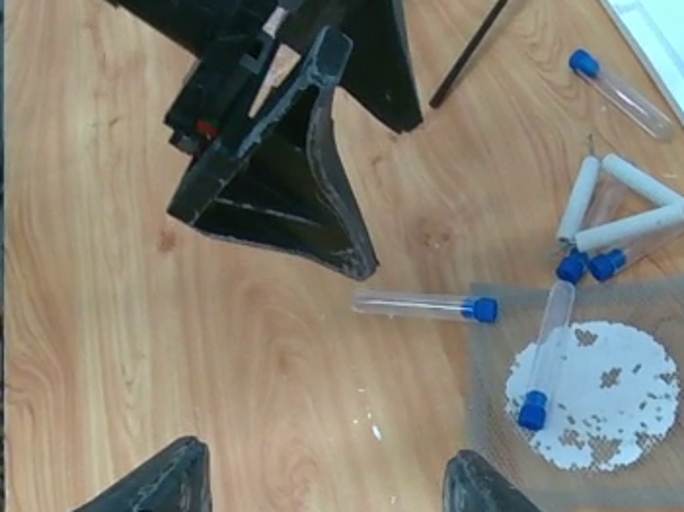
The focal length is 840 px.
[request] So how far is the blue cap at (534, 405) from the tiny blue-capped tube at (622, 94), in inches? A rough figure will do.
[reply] About 8 in.
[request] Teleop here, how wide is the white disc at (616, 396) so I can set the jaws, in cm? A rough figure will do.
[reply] I'd put it at 6 cm.
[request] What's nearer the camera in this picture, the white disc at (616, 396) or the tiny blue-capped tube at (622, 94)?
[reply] The white disc is closer to the camera.
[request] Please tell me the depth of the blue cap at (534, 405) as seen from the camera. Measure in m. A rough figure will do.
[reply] Roughly 0.41 m from the viewpoint.
